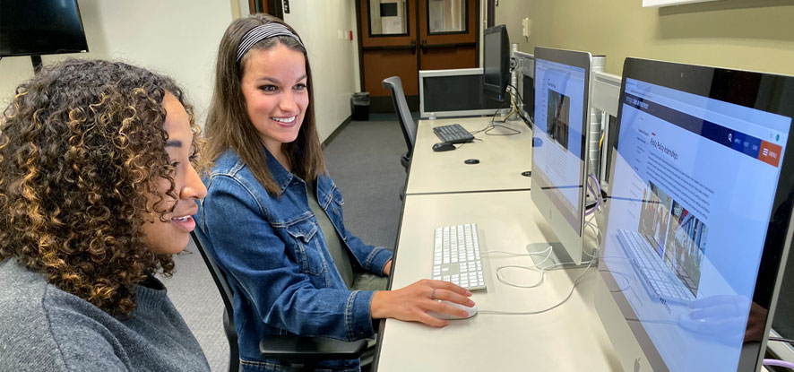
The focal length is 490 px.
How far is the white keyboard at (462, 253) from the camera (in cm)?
118.6
